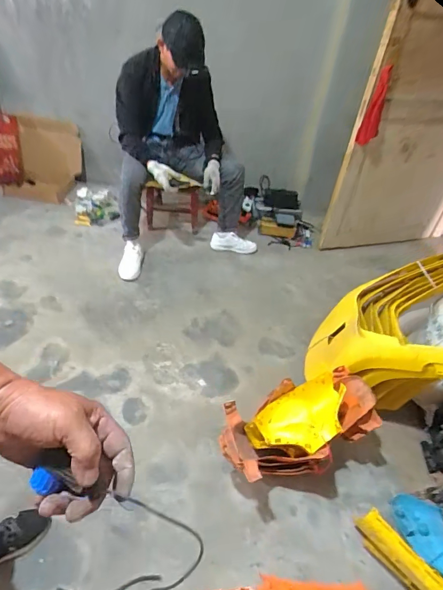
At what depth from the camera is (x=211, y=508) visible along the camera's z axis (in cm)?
111.7

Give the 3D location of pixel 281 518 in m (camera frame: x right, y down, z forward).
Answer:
(0.176, 0.655, 1.109)

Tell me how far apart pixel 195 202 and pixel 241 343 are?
0.996 m

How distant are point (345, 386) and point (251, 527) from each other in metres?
0.488

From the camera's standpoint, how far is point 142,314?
170.3 cm

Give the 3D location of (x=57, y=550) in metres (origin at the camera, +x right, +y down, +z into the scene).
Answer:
(-0.434, 0.677, 1.002)

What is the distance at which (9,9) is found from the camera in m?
1.929

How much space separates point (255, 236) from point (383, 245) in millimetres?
748

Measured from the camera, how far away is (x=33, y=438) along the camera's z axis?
30.4 cm

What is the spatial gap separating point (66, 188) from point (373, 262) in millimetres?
1914

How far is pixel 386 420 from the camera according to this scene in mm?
1354

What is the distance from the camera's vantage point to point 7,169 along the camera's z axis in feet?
7.576

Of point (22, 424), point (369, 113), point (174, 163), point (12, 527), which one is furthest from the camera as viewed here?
point (174, 163)

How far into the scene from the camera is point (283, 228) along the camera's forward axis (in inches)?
86.81

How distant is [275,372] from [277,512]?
1.705 ft

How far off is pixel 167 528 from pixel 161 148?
1.635 meters

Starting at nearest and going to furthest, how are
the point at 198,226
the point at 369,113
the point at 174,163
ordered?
1. the point at 369,113
2. the point at 174,163
3. the point at 198,226

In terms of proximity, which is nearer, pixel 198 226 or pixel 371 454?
pixel 371 454

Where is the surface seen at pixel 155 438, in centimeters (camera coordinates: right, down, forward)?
(-22.3, 48.2, 126.7)

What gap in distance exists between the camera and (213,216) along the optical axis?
227.9 cm

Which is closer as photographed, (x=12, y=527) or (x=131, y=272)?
(x=12, y=527)

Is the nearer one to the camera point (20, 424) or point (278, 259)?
point (20, 424)

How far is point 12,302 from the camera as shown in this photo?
164.5cm
